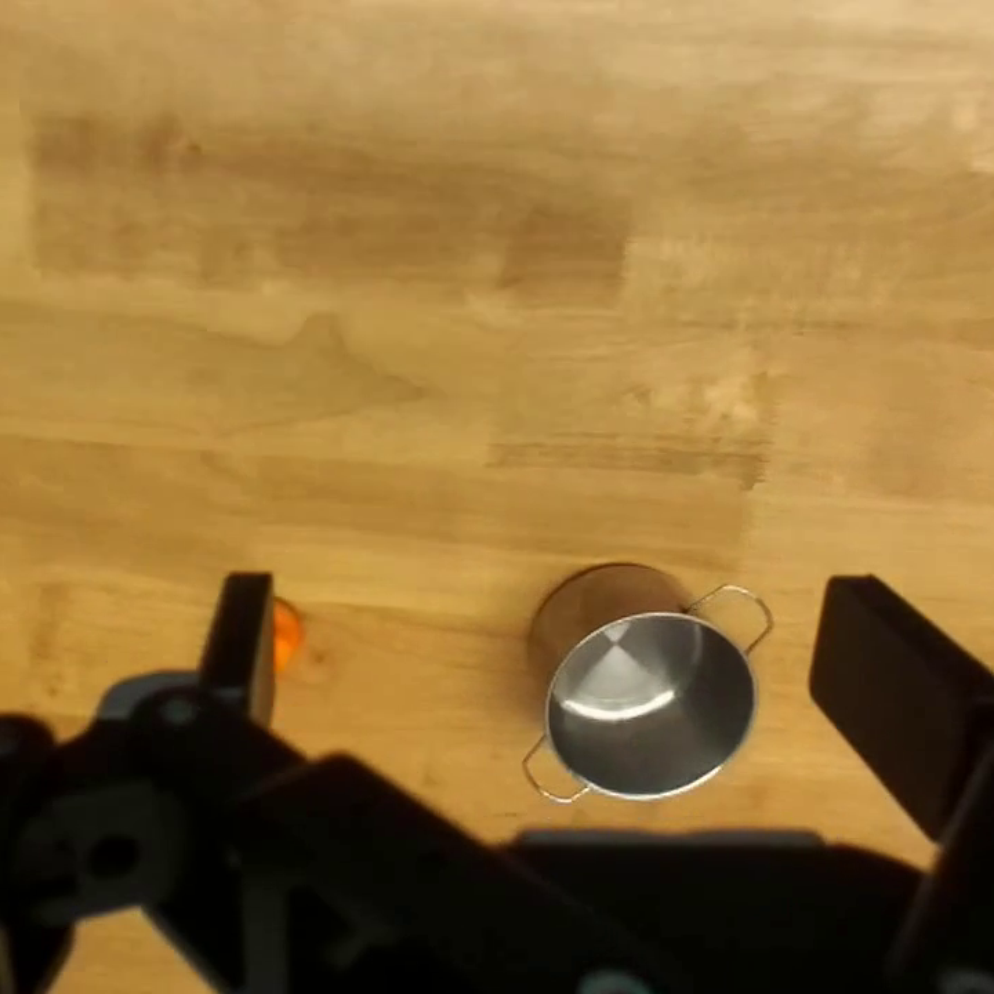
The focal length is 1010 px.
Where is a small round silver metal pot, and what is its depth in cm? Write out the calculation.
Position in the image: (655, 681)
Opposite edges: (641, 800), (654, 570)
Size in the image = √((654 − 641)² + (800 − 570)²) = 230 px
True size ≈ 11.0 cm
Depth = focal length × true size ÷ size in the image = 1010 × 11.0 ÷ 230 = 48.3 cm
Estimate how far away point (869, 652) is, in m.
0.144
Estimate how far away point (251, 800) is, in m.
0.092
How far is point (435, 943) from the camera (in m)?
0.074
